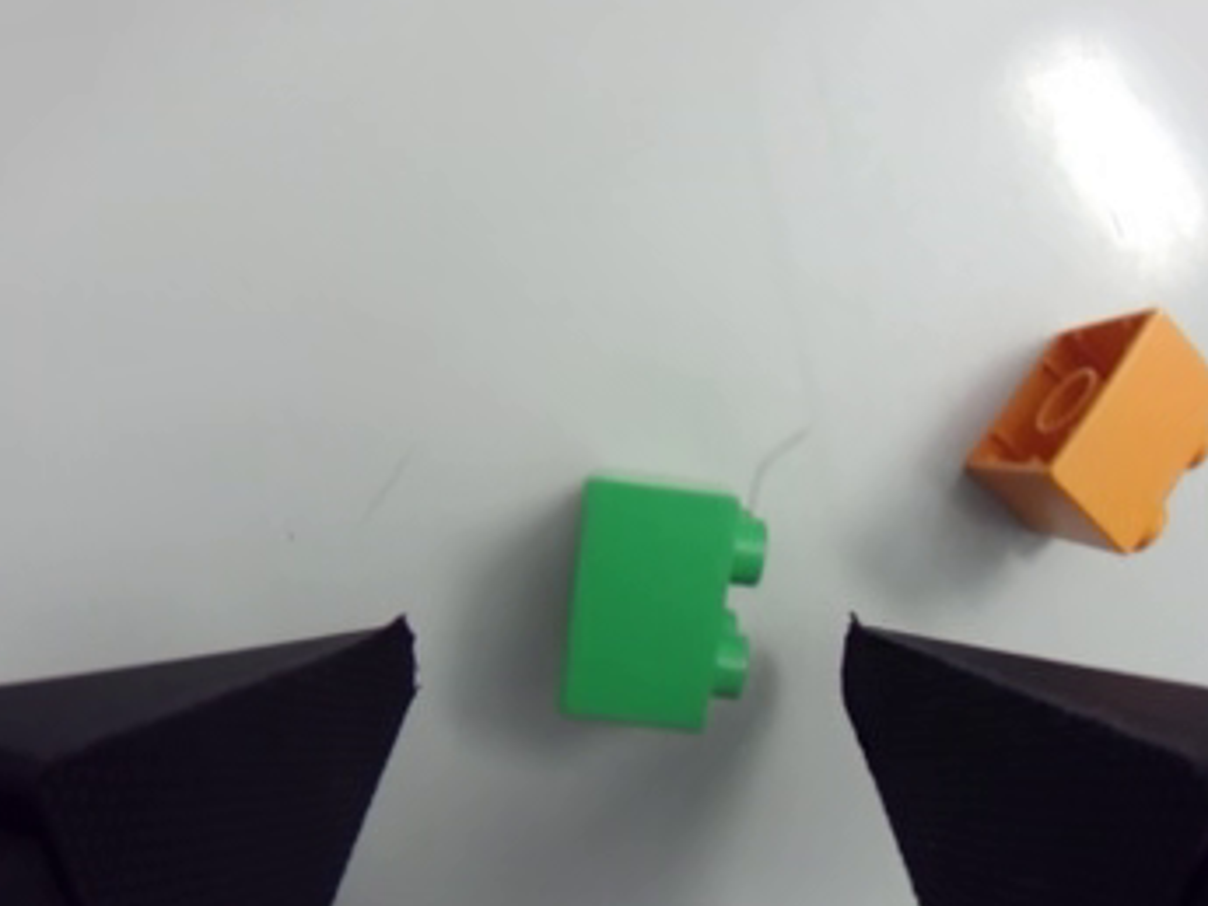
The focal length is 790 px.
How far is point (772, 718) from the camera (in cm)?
12.8
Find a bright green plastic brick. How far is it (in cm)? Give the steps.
Position in the image: (670, 536)
Edge pixels: (651, 726), (678, 486)
Span in the image = √((678 - 651)² + (726 - 486)²) = 242 px
True span ≈ 3.1 cm
Depth = focal length · true span / span in the image = 790 · 3.1 / 242 = 10.1 cm
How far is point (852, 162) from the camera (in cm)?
12.7
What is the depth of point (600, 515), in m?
0.098
